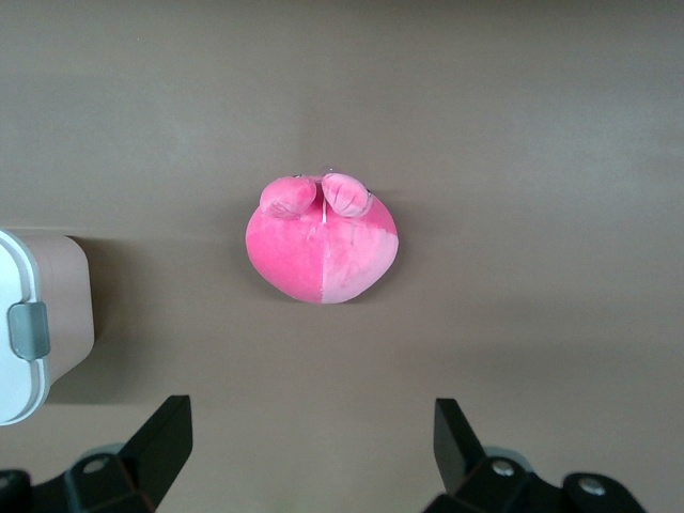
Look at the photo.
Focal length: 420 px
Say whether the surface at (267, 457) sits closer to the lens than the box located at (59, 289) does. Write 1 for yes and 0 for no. 0
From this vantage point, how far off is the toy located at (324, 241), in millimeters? Approx. 452 mm
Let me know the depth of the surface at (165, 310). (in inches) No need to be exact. Approx. 24 in
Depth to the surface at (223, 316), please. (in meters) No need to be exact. Approx. 0.61 m
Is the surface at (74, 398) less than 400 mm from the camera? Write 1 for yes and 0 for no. 0
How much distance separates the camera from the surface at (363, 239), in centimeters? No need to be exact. Approx. 47 cm
